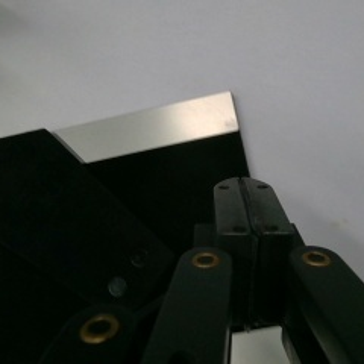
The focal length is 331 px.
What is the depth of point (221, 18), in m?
0.228
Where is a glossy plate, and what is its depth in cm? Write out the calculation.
Position in the image: (149, 126)
Edge pixels: (71, 147), (234, 110)
Size in pixels = √((234 - 71)² + (147 - 110)²) = 167 px
True size ≈ 10.1 cm
Distance from the camera = focal length · true size / size in pixels = 331 · 10.1 / 167 = 20.0 cm
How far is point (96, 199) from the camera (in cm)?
17.8
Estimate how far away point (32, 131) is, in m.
0.208
